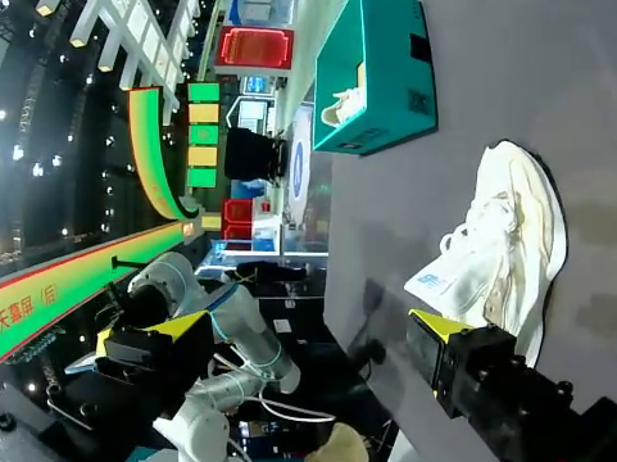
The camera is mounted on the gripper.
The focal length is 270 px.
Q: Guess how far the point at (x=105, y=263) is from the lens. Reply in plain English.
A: The depth is 5.70 metres.
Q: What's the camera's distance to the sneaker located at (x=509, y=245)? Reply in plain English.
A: The depth is 0.20 metres.
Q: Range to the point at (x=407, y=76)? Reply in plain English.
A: Maybe 0.38 metres.
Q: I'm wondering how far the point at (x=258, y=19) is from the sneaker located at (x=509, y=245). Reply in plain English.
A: They're about 8.17 metres apart.
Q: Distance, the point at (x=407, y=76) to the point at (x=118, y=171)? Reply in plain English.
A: I'd say 7.62 metres.
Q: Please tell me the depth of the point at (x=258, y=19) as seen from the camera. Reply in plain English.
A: Roughly 5.74 metres.
